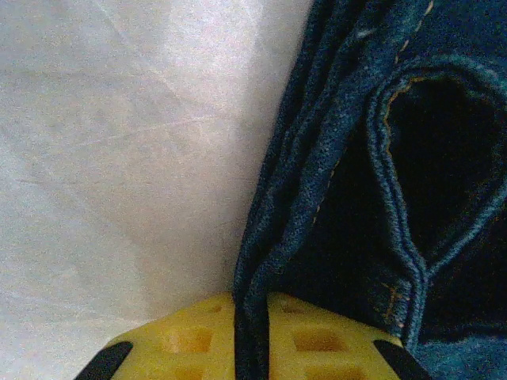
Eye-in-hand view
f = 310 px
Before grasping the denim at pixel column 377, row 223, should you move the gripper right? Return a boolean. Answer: True
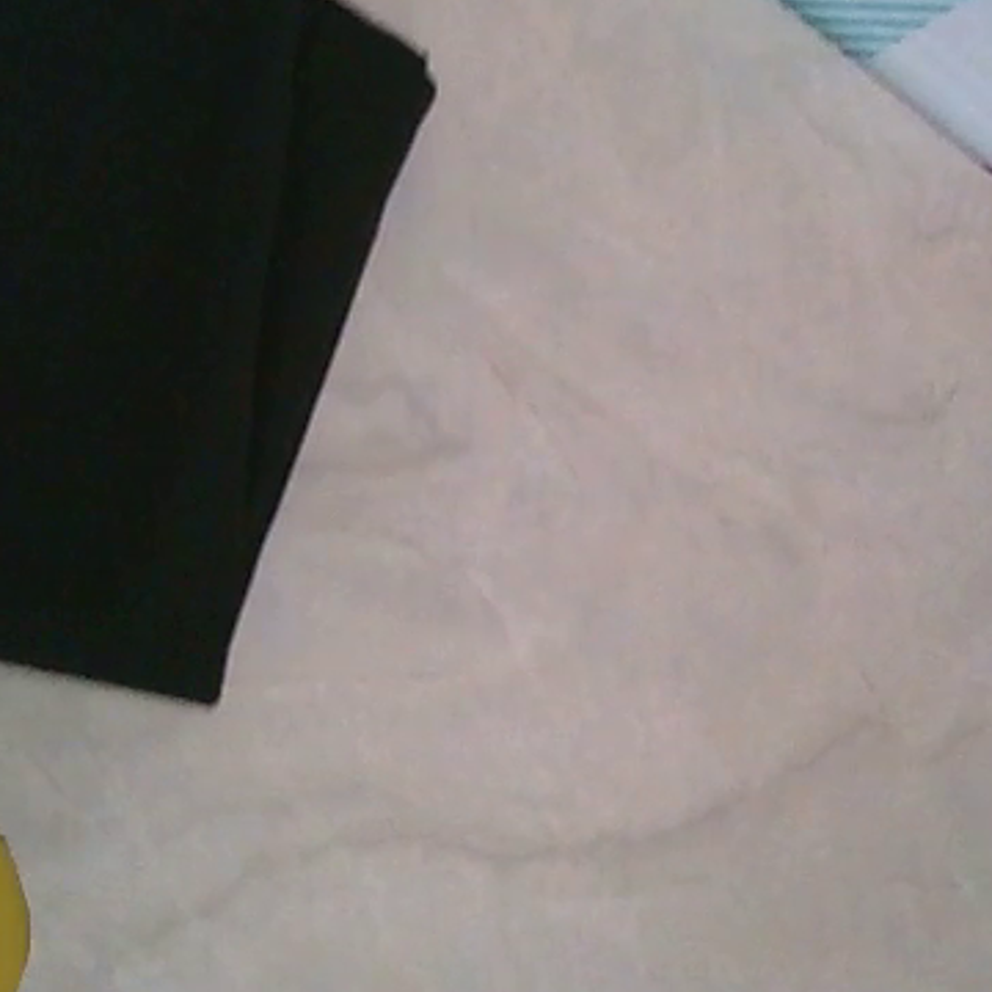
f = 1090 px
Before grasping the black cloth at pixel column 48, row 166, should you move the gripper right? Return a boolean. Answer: False
